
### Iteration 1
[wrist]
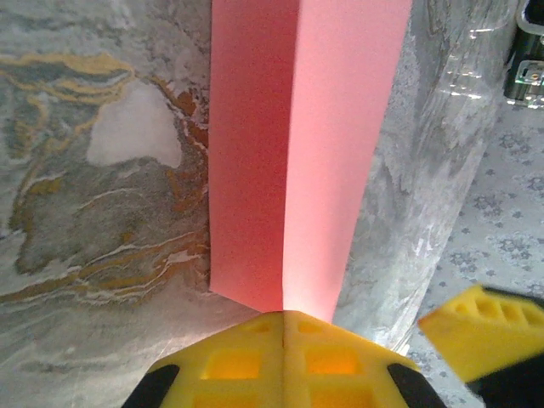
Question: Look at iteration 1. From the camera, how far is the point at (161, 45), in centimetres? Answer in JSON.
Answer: {"result_cm": 6.6}

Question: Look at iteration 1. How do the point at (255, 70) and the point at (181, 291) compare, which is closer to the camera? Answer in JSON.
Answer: {"result": "point at (255, 70)"}


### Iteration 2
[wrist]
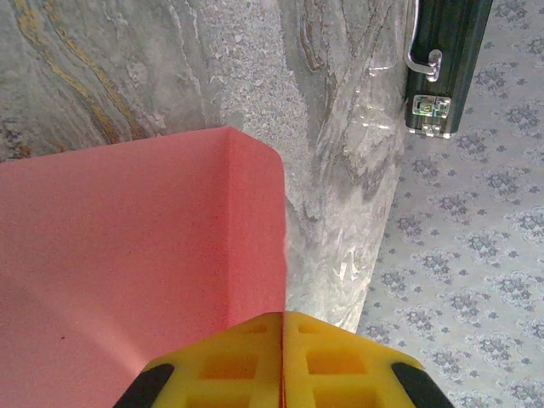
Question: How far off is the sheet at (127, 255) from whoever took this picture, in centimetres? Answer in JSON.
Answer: {"result_cm": 10.0}


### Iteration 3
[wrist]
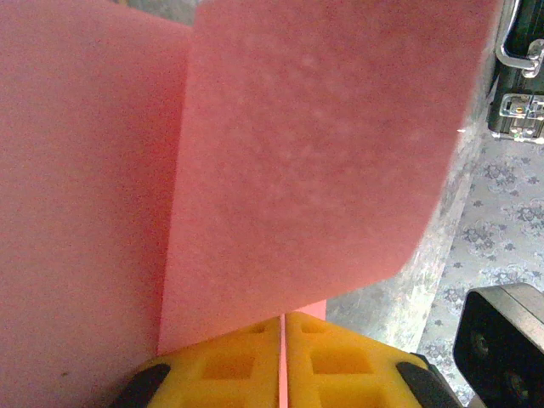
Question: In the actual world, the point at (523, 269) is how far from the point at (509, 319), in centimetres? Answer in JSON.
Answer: {"result_cm": 55.3}

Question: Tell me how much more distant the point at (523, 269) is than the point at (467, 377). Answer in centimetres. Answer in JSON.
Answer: {"result_cm": 41.3}

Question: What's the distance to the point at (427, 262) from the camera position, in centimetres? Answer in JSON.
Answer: {"result_cm": 35.3}


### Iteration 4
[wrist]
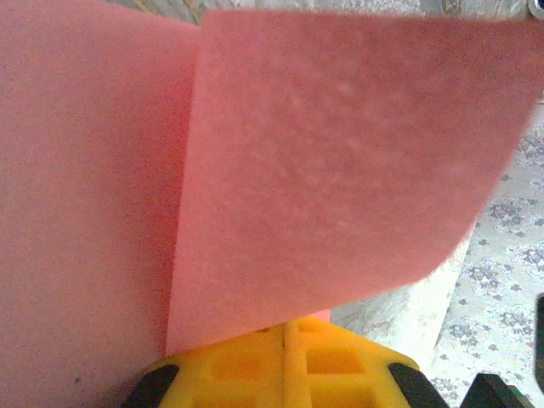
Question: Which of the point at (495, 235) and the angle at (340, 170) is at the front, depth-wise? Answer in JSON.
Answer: {"result": "angle at (340, 170)"}


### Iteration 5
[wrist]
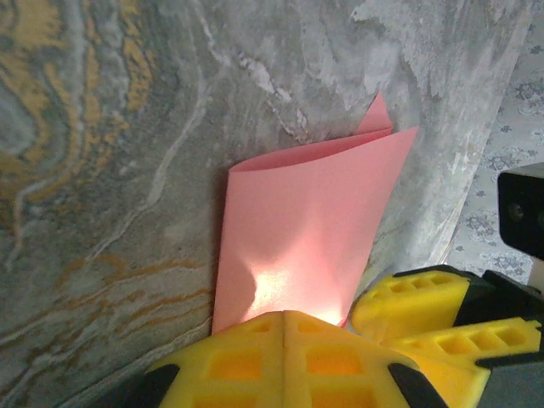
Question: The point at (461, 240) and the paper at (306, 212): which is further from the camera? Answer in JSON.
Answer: {"result": "point at (461, 240)"}

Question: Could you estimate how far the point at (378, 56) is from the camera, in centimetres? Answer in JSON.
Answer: {"result_cm": 9.7}

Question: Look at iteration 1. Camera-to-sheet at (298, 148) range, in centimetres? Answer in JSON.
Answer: {"result_cm": 9.0}


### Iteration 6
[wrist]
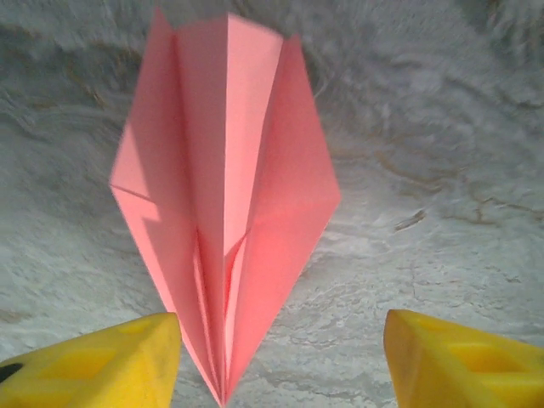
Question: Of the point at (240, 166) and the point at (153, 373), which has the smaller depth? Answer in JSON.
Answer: {"result": "point at (153, 373)"}

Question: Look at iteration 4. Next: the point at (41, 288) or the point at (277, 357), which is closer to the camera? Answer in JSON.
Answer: {"result": "point at (41, 288)"}

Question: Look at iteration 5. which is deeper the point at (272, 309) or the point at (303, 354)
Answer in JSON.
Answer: {"result": "point at (272, 309)"}

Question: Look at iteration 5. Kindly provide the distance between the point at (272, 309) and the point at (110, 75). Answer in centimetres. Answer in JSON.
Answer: {"result_cm": 7.4}

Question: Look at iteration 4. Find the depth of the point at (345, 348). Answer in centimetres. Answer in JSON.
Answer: {"result_cm": 6.9}

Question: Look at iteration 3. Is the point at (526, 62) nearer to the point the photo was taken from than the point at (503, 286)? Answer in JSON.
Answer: {"result": false}

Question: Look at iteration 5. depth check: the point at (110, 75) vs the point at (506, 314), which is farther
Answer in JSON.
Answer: {"result": "point at (506, 314)"}

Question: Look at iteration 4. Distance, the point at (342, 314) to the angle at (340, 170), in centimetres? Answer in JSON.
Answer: {"result_cm": 11.6}

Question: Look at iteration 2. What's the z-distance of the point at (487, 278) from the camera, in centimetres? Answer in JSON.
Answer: {"result_cm": 59.4}

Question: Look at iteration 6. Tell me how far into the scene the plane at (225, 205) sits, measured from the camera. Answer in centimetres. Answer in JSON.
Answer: {"result_cm": 15.7}

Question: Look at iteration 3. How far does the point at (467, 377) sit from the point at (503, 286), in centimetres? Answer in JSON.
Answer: {"result_cm": 4.2}

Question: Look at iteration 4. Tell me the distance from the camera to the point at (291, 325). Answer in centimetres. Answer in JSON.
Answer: {"result_cm": 7.9}

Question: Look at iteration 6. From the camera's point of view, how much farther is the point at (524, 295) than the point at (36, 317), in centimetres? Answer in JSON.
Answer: {"result_cm": 6.5}

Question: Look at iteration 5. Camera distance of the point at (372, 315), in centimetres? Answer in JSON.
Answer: {"result_cm": 17.0}

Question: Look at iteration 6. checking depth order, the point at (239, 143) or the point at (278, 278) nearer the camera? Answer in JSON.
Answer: {"result": "point at (239, 143)"}

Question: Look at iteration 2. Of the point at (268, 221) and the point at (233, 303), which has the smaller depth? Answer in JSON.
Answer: {"result": "point at (233, 303)"}

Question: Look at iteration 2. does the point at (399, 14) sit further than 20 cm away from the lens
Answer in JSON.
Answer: {"result": true}

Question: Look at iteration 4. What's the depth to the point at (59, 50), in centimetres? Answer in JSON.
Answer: {"result_cm": 3.8}

